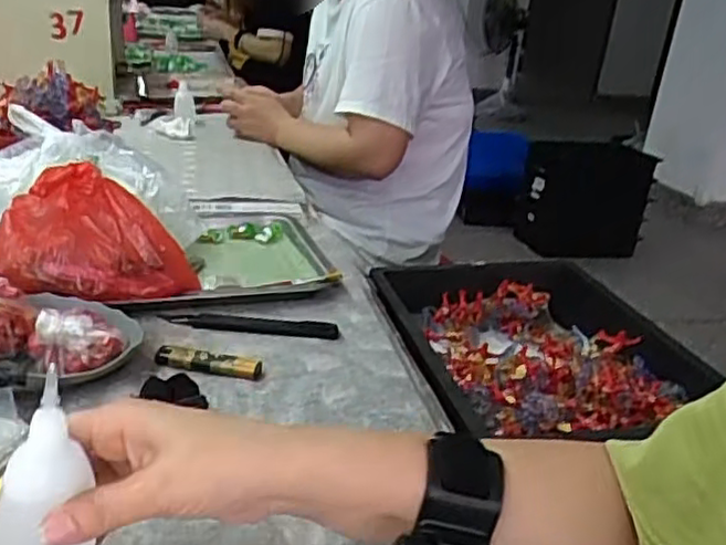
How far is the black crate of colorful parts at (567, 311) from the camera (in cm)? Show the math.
Endpoints: (369, 276), (722, 380)
True span ≈ 46.7 cm
Apparent span = √((722 − 369)² + (380 − 276)²) = 368 px
Focal length ≈ 740 px
Depth = focal length × true span / apparent span = 740 × 46.7 / 368 = 93.9 cm
